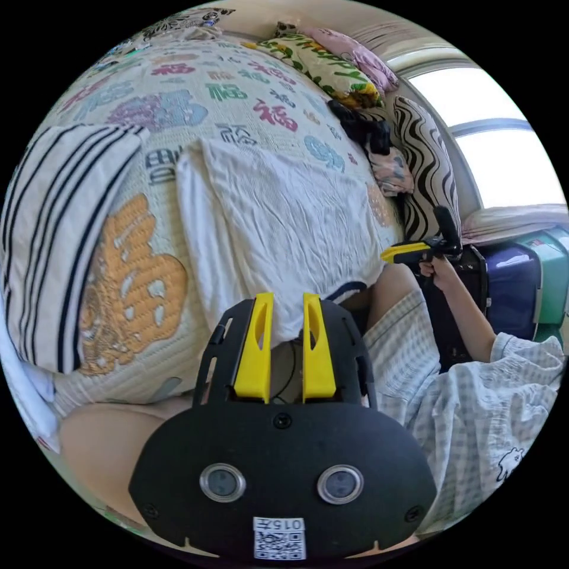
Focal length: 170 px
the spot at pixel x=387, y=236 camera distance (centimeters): 47.0
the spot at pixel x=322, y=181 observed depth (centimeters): 30.3
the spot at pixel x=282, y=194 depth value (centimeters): 23.4
